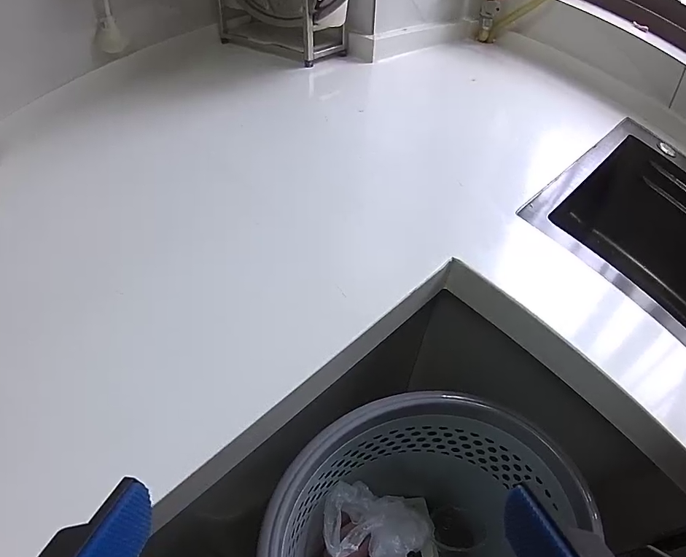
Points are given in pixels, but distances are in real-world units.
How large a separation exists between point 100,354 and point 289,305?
138mm

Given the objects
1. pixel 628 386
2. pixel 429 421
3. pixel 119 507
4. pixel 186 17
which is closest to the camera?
pixel 119 507

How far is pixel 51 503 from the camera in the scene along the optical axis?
20.2cm

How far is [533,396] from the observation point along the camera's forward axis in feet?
1.247

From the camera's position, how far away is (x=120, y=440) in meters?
0.234

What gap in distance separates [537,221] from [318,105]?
0.285 metres

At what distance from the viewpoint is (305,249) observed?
0.343m

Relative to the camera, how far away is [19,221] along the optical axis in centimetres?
37.6

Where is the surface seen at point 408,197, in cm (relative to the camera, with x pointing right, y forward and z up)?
(5.8, 39.3, 7.3)

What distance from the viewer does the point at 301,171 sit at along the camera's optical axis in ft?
1.356

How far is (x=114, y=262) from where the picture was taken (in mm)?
332

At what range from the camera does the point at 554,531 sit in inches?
3.07

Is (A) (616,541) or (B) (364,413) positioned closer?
(B) (364,413)

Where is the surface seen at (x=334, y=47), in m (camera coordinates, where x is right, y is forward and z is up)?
(-0.009, 0.610, 0.352)

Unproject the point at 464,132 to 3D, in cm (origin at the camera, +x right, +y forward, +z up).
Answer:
(13.8, 48.4, 17.2)

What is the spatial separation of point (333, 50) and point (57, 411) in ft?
1.944

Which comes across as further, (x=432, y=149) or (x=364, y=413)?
(x=432, y=149)

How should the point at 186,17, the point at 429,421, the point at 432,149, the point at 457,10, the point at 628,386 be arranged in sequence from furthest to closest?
the point at 457,10 > the point at 186,17 > the point at 432,149 > the point at 429,421 > the point at 628,386

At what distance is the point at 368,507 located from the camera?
376 mm

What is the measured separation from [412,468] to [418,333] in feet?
0.450

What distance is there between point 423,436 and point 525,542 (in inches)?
11.67

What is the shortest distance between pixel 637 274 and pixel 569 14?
47.1cm

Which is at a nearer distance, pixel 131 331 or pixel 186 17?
pixel 131 331
